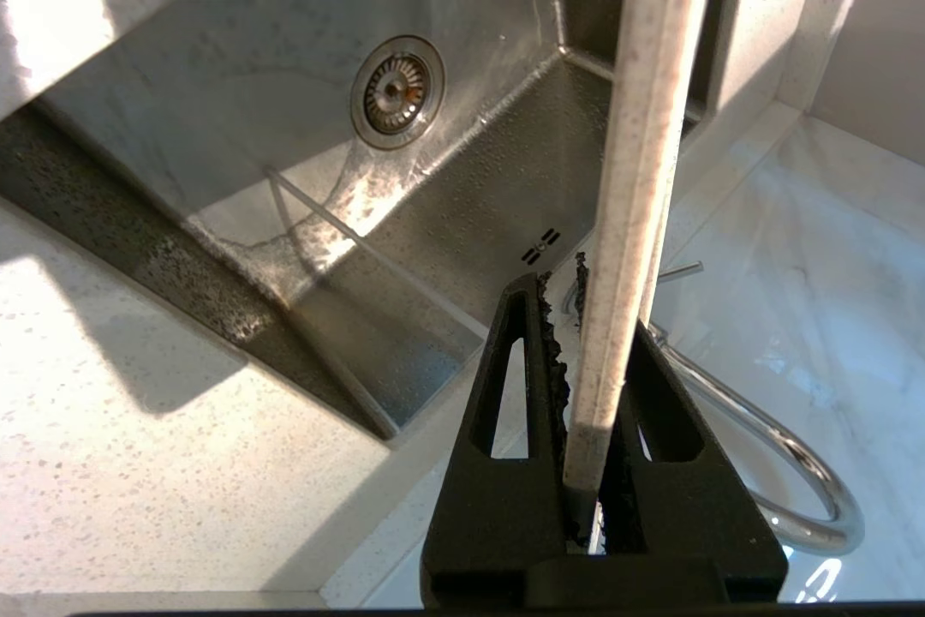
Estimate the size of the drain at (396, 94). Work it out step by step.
Real span: about 11.1 cm
Edge pixels: (381, 148), (413, 37)
Apparent span = sqrt((413 - 381)^2 + (148 - 37)^2) = 116 px
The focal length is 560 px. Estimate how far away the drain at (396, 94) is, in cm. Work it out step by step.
Distance = focal length * real span / apparent span = 560 * 11.1 / 116 = 53.6 cm
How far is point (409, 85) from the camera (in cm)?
55.3
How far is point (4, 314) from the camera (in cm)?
20.1
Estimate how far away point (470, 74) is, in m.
0.604
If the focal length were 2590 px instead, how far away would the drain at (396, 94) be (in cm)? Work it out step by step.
Distance = focal length * real span / apparent span = 2590 * 11.1 / 116 = 247.8 cm
